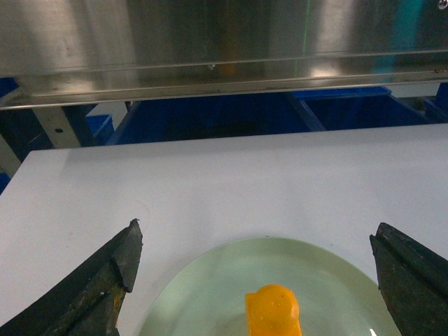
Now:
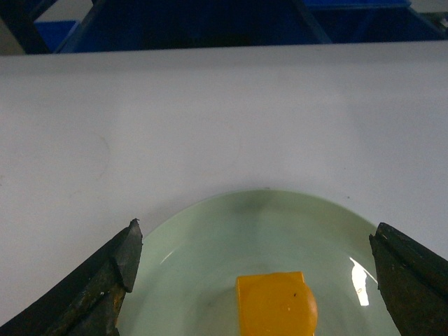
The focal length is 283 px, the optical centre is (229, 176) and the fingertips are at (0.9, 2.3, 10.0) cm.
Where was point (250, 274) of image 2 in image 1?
[253, 292]
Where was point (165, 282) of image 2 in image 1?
[191, 310]
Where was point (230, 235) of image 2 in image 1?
[240, 274]
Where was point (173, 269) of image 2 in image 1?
[197, 301]
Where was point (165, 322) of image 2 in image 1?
out of view
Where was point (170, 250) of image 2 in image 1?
[194, 286]
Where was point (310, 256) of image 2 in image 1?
[304, 290]
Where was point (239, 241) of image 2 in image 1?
[247, 278]
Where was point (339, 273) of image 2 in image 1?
[329, 304]
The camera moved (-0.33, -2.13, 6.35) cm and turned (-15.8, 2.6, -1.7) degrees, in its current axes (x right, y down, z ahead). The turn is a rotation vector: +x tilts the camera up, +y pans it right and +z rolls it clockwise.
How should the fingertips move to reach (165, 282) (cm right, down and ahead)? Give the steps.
Match in image 1: (191, 310)
Lens distortion: small
With the camera's turn undone = (191, 310) rotated by (15.8, -2.6, 1.7) degrees = (179, 223)
Shift in y = 223 − 282 = -59 px
Pixels from centre = 223 − 176 = 47 px
Depth = (focal length × move down − pixels from centre × move ahead) ÷ shift = (283 × (-2.13) − 47 × 6.35) ÷ (-59) = (-602.79 − 298.45) ÷ (-59) = -901.24 ÷ (-59) = 15.3 cm
Right of the camera = (x − centre x) × depth ÷ focal length = (165 − 229) × 15.3 ÷ 283 = -3.5 cm
Down from the camera = (y − centre y) × depth ÷ focal length = (282 − 176) × 15.3 ÷ 283 = 5.7 cm
Offset = (right, down, depth) − fingertips = (-3.5, 5.7, 15.3) − (0.9, 2.3, 10.0) = (-4.4, 3.4, 5.3) cm
Between the fingers? no
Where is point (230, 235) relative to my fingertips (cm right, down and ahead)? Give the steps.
Match in image 1: (240, 274)
Lens distortion: small
With the camera's turn undone = (240, 274) rotated by (15.8, -2.6, 1.7) degrees = (225, 192)
Shift in y = 192 − 235 = -43 px
Pixels from centre = 192 − 176 = 16 px
Depth = (focal length × move down − pixels from centre × move ahead) ÷ shift = (283 × (-2.13) − 16 × 6.35) ÷ (-43) = (-602.79 − 101.6) ÷ (-43) = -704.39 ÷ (-43) = 16.4 cm
Right of the camera = (x − centre x) × depth ÷ focal length = (230 − 229) × 16.4 ÷ 283 = 0.1 cm
Down from the camera = (y − centre y) × depth ÷ focal length = (235 − 176) × 16.4 ÷ 283 = 3.4 cm
Offset = (right, down, depth) − fingertips = (0.1, 3.4, 16.4) − (0.9, 2.3, 10.0) = (-0.8, 1.1, 6.4) cm
Between the fingers? no
